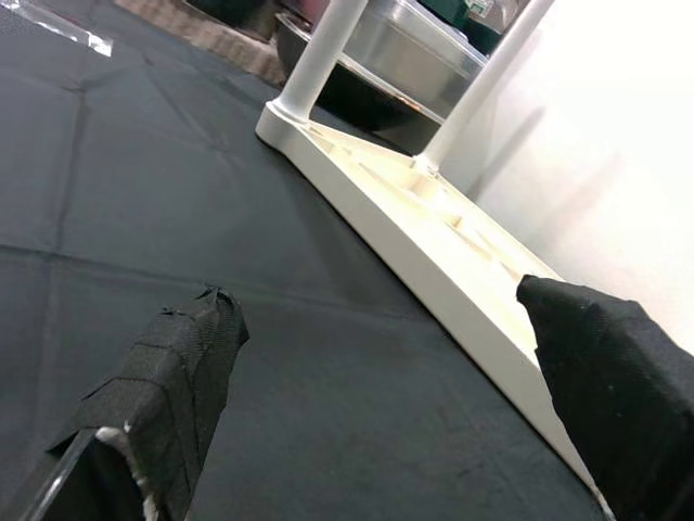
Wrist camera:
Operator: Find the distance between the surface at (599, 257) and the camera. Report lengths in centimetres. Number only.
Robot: 67.6
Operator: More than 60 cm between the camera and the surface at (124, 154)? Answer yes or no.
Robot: no
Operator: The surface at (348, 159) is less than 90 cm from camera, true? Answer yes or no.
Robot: yes
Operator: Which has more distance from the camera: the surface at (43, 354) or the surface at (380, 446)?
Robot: surface at (380, 446)
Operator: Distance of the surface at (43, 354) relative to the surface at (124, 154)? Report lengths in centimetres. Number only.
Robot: 18.1
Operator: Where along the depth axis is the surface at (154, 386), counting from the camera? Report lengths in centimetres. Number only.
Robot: 6.3
